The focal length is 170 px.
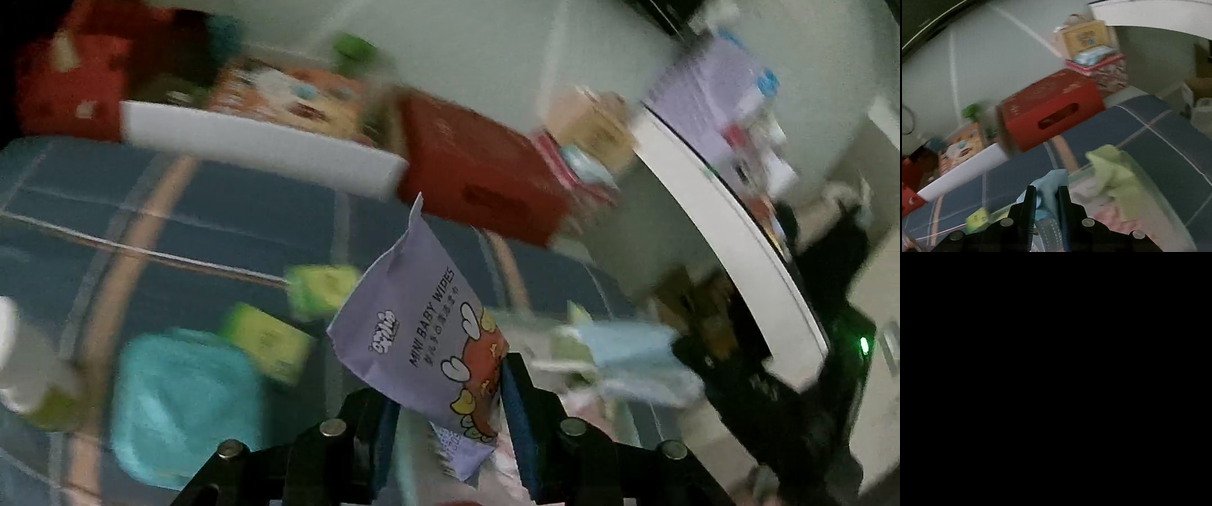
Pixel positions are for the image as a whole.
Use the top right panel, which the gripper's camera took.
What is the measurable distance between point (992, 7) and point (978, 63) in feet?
0.839

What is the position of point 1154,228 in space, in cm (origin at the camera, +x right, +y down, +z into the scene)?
(16.1, 15.5, 19.5)

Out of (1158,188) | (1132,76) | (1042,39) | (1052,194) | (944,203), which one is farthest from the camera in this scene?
(1132,76)

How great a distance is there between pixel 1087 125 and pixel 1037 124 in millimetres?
171

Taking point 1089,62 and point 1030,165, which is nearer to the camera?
point 1030,165

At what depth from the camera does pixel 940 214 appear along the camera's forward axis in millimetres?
361

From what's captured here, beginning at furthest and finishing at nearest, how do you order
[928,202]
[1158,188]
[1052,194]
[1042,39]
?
[1042,39]
[928,202]
[1158,188]
[1052,194]

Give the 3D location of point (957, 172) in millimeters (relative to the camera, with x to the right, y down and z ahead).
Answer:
(-322, 143, 458)

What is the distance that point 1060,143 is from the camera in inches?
17.17

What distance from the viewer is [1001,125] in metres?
0.619

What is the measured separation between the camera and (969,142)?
555 millimetres

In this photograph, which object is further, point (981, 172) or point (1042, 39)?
point (1042, 39)

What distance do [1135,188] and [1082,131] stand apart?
0.246 meters

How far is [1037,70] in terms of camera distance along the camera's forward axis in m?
0.728

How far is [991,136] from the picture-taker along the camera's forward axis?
24.68 inches

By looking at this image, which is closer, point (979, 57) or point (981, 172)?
point (981, 172)

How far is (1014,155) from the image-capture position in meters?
0.556

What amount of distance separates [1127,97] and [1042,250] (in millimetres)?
639

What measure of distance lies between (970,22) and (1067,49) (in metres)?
0.419

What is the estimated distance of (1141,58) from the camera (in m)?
0.869

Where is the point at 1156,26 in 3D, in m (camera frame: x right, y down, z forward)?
(0.314, -0.320, 0.384)

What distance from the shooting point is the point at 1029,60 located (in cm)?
69.5

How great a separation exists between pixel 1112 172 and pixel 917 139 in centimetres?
87.1
